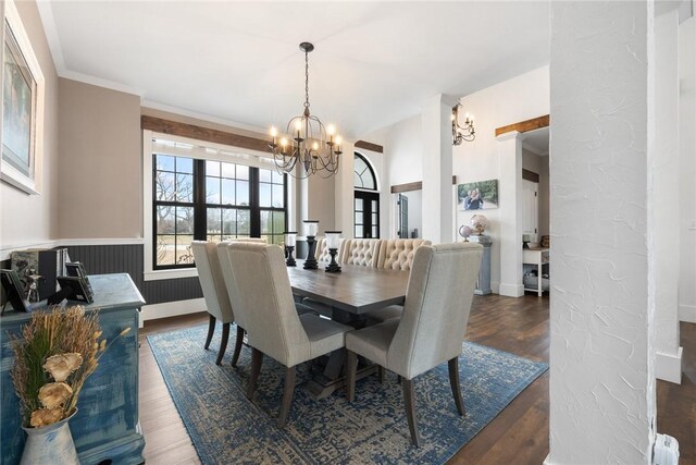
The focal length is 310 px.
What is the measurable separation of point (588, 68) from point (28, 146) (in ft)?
9.09

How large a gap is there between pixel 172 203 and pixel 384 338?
3549mm

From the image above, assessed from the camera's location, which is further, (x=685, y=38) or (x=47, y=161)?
(x=685, y=38)

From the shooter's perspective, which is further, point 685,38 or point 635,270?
point 685,38

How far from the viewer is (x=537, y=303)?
14.9ft

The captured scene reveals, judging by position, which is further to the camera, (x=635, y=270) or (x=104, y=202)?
(x=104, y=202)

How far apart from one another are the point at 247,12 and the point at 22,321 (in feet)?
7.36

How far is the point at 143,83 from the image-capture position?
331 cm

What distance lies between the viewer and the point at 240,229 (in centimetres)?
465

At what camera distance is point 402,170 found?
6836mm

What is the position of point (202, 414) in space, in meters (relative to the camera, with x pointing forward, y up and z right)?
(1.83, -1.07, -0.85)

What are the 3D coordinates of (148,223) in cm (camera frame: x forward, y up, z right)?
(375, 10, -240)

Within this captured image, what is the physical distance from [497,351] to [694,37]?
412 centimetres

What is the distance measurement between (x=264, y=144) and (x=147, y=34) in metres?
2.29

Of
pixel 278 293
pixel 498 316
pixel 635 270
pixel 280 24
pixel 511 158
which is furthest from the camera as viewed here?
pixel 511 158

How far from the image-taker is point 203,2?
84.4 inches

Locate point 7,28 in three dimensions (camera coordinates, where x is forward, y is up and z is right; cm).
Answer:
(145, 95, -159)

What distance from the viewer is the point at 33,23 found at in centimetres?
207

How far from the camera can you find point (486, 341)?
3.04 m

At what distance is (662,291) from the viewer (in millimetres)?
2303

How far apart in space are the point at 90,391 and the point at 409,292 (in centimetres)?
150

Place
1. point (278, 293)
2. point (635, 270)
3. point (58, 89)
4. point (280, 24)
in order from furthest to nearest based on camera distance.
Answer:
point (58, 89) > point (280, 24) > point (278, 293) > point (635, 270)

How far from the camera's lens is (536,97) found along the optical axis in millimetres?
4879
